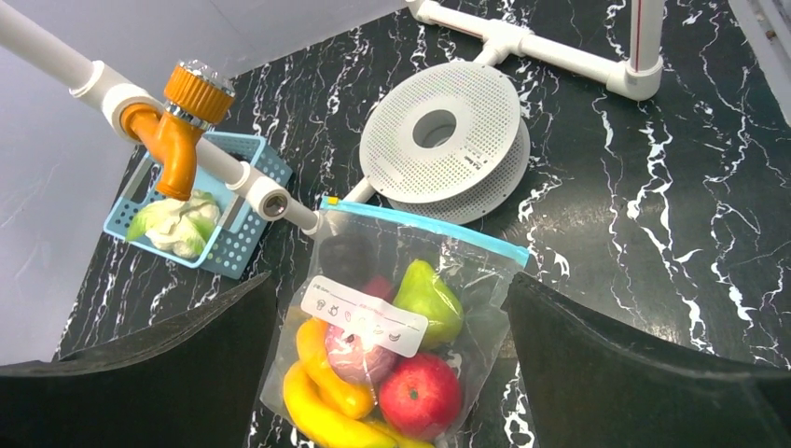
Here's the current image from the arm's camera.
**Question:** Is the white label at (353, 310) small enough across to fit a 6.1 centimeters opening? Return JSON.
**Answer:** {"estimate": true}

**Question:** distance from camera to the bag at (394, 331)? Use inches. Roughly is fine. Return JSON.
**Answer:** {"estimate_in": 14}

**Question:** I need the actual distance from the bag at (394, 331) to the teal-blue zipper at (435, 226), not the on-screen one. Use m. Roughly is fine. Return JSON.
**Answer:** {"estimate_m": 0.12}

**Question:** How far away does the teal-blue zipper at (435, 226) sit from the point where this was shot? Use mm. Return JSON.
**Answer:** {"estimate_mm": 415}

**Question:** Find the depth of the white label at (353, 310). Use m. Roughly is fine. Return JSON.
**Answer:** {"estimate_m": 0.37}

